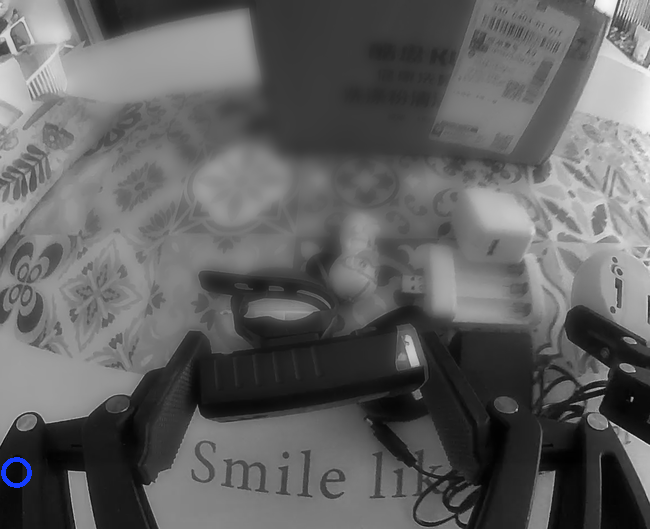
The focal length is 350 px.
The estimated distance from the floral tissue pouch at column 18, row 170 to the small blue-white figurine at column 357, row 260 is 31.5 cm.
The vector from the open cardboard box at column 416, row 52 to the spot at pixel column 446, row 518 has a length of 26.1 cm.
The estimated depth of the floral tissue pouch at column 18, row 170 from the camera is 21.7 cm.
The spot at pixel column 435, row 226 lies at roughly 22.5 cm from the camera.
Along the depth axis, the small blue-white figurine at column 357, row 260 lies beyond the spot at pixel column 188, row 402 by 9.6 cm.
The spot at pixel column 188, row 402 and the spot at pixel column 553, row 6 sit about 25.8 cm from each other.
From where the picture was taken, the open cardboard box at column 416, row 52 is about 17.3 cm away.
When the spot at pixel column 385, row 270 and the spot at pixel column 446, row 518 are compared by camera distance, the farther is the spot at pixel column 385, row 270.
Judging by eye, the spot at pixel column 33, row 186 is 23.0 cm from the camera.
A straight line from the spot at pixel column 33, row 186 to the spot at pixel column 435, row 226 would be 35.1 cm long.
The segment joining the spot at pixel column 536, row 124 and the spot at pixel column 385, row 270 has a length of 16.2 cm.
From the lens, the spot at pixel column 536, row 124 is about 20.7 cm away.
